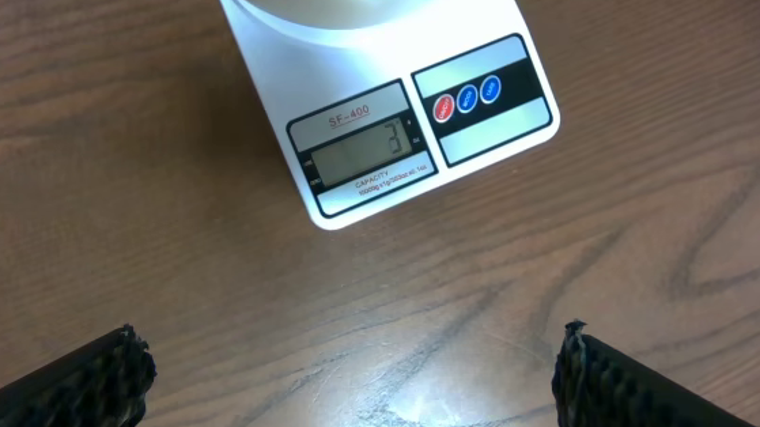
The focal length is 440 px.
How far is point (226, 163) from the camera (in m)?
0.248
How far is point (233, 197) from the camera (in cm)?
24.6
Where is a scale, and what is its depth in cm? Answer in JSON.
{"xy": [408, 99], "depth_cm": 23.7}
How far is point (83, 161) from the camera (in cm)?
24.4
